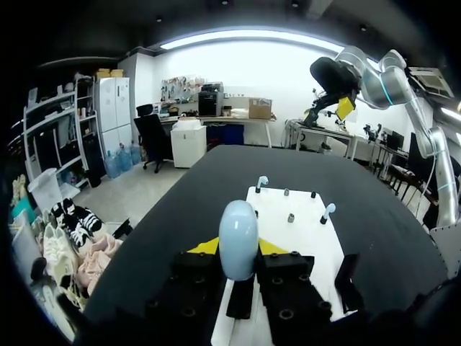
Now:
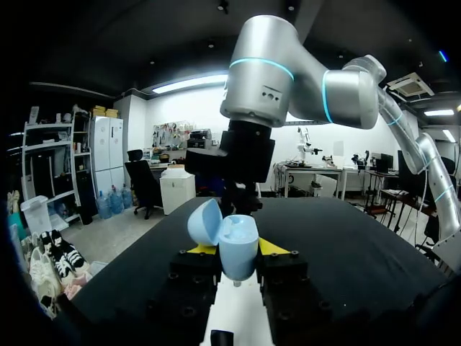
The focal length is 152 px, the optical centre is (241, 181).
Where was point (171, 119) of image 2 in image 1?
[180, 73]
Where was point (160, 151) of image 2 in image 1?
[169, 105]
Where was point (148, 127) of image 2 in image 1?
[155, 82]
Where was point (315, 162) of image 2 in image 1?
[328, 124]
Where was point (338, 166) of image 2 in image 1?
[349, 132]
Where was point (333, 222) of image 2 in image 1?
[353, 179]
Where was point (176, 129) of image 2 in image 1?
[186, 82]
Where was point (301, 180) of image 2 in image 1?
[312, 140]
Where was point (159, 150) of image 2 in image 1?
[168, 104]
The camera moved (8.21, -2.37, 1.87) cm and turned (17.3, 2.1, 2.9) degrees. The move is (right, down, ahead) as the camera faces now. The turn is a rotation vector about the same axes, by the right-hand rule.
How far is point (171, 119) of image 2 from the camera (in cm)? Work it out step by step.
Match in image 1: (180, 73)
Lens distortion: too large to triangulate
Depth: about 306.1 cm
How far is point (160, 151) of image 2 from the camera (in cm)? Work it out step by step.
Match in image 1: (169, 105)
Lens distortion: too large to triangulate
Depth: about 316.2 cm
